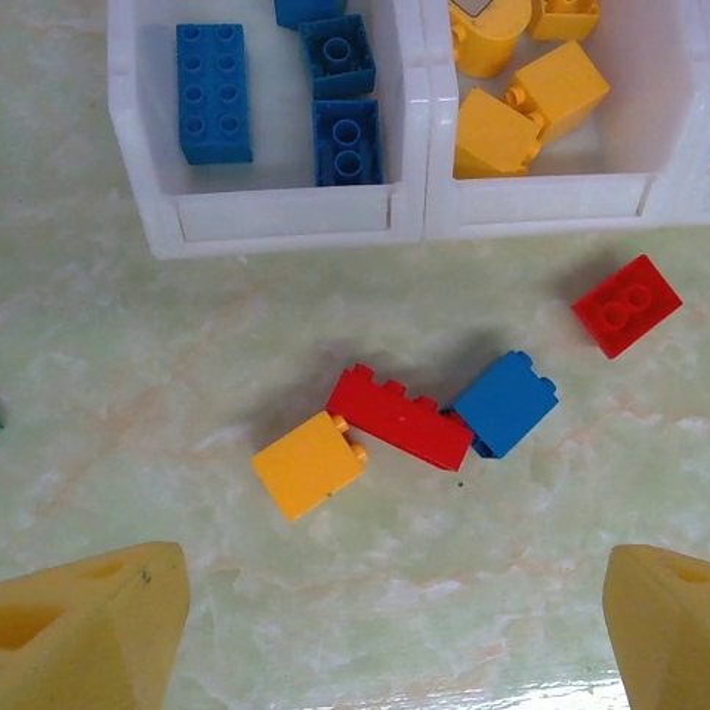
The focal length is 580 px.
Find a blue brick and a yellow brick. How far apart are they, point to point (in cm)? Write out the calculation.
Blue brick: pixel (503, 401), depth ≈ 25.8 cm
Yellow brick: pixel (309, 463), depth ≈ 24.5 cm
Offset in the image plane ≈ 8.8 cm
Depth offset = 25.8 - 24.5 = 1.3 cm
Distance = √(offset in the image plane² + depth offset²) = √(8.8² + 1.3²) = 8.9 cm
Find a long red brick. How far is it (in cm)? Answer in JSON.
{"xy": [400, 416], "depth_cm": 25.2}
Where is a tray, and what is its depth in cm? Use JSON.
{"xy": [286, 222], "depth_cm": 25.4}
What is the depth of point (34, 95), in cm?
28.9
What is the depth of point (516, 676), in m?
0.270
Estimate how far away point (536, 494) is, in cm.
28.5
